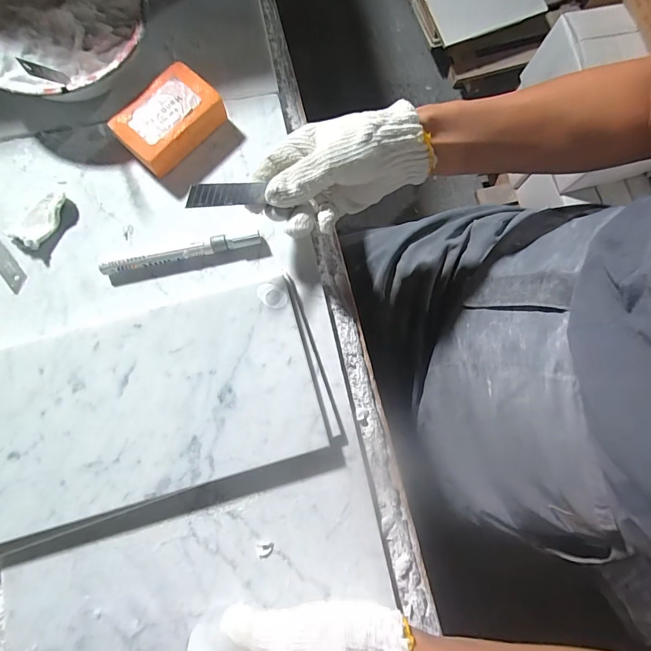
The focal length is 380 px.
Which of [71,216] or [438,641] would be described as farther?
[71,216]

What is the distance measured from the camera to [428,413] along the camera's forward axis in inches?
16.63

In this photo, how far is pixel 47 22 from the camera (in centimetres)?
34.7

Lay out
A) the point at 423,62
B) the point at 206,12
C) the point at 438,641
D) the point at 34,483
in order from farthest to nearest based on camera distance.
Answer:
the point at 423,62, the point at 206,12, the point at 34,483, the point at 438,641

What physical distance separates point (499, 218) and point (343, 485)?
0.333m

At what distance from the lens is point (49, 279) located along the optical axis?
0.351 metres

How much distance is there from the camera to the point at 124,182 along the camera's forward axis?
36.7 cm

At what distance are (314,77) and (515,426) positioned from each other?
1502 millimetres

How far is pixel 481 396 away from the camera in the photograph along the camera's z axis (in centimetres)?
34.9

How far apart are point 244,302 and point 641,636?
60.5cm

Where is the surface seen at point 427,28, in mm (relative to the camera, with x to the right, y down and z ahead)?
(321, -935, 1192)

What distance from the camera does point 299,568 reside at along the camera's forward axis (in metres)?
0.308

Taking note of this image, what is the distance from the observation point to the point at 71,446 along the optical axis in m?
0.305

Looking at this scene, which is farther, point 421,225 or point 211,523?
point 421,225

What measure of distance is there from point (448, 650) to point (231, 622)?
0.153 meters

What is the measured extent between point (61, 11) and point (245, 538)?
50.0 centimetres

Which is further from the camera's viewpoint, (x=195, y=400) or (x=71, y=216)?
(x=71, y=216)

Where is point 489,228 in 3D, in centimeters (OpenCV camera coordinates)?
(18.4, -10.9, 42.6)

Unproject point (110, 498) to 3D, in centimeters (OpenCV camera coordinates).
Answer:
(-16.9, 13.6, 29.8)

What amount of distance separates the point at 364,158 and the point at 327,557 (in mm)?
315

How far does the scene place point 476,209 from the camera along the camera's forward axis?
1.484 feet

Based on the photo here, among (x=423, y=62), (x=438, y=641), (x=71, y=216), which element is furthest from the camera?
(x=423, y=62)

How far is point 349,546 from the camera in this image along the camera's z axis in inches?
12.22
